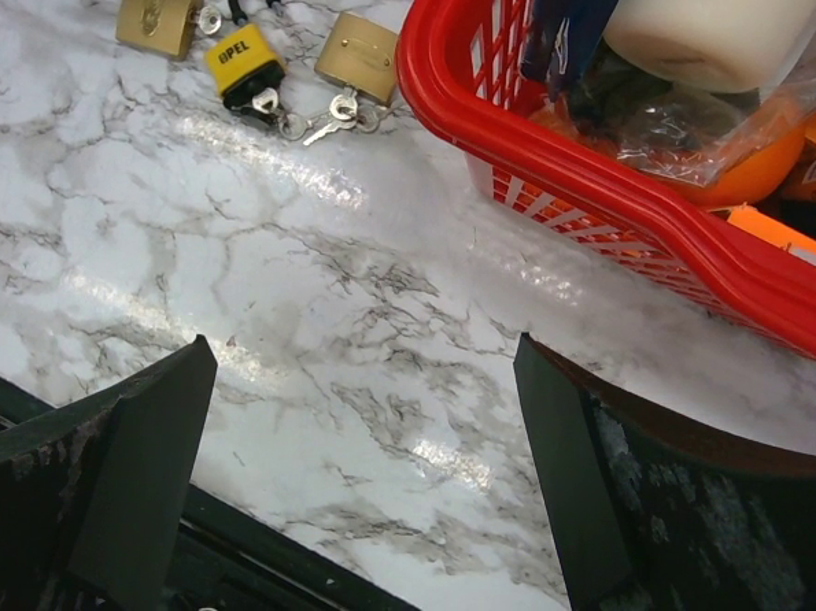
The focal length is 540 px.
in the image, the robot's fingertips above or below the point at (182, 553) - above
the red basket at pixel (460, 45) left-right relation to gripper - right
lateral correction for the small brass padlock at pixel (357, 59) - left: 1.0 centimeters
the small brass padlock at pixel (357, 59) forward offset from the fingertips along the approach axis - 27.7 centimeters
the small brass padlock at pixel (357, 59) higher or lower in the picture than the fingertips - higher
